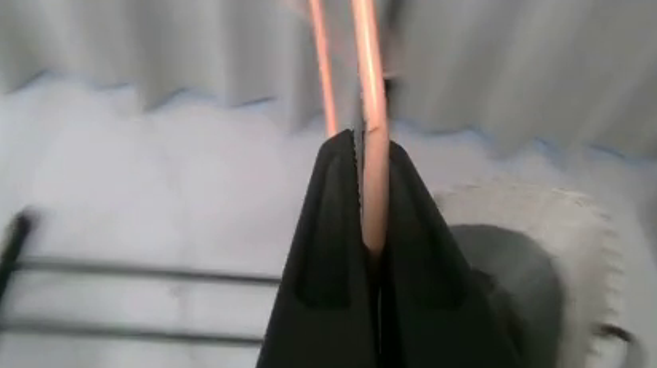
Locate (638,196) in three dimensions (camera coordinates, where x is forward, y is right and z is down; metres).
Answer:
(1.487, 0.882, 0.036)

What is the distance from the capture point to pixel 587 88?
1.288m

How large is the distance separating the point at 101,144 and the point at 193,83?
0.307 meters

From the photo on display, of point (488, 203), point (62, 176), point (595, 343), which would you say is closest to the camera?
point (595, 343)

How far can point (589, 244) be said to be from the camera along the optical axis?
2.974ft

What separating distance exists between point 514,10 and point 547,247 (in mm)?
550

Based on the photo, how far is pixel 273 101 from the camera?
1530 mm

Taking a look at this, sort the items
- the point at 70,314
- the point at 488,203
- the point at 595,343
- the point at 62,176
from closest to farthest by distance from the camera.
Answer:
the point at 595,343 < the point at 488,203 < the point at 70,314 < the point at 62,176

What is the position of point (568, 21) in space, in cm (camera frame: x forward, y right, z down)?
(112.1, 52.2, -35.5)

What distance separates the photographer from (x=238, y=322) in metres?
1.168

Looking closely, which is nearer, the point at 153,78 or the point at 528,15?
the point at 528,15

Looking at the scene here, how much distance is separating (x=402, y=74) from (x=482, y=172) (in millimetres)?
364

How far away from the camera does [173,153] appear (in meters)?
1.396

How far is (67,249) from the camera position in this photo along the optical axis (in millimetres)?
1218

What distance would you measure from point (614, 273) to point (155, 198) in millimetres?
1027

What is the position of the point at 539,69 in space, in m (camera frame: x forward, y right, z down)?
(1.242, 0.506, -0.276)

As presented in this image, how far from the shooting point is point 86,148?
1.375 m

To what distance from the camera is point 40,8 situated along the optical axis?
1303 mm

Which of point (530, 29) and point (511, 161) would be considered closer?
point (530, 29)

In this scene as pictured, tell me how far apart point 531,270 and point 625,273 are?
0.473 meters

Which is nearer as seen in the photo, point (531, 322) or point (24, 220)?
point (531, 322)

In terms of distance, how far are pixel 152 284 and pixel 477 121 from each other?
38.83 inches

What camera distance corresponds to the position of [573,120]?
138.2 centimetres
